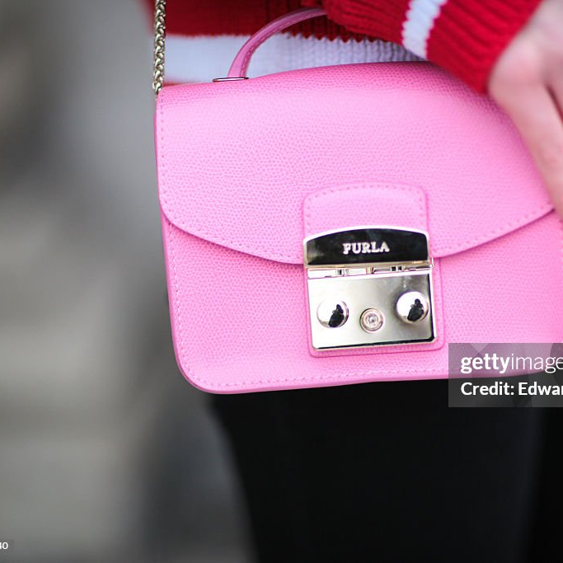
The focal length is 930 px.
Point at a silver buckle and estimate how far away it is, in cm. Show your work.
Position in the image: (368, 288)
Edges: (307, 284), (431, 291)
Size in the image = sqrt((431 - 307)^2 + (291 - 284)^2) = 124 px
Real size ≈ 4.9 cm
Distance = focal length * real size / size in the image = 930 * 4.9 / 124 = 36.8 cm
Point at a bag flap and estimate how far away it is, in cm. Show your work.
Position in the image: (340, 143)
Edges: (158, 153), (530, 157)
Size in the image = sqrt((530 - 158)^2 + (157 - 153)^2) = 372 px
Real size ≈ 14.7 cm
Distance = focal length * real size / size in the image = 930 * 14.7 / 372 = 36.8 cm
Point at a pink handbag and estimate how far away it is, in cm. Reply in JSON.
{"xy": [358, 224], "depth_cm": 36.8}
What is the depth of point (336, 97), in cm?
36.9
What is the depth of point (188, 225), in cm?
36.3
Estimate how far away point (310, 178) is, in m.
0.367
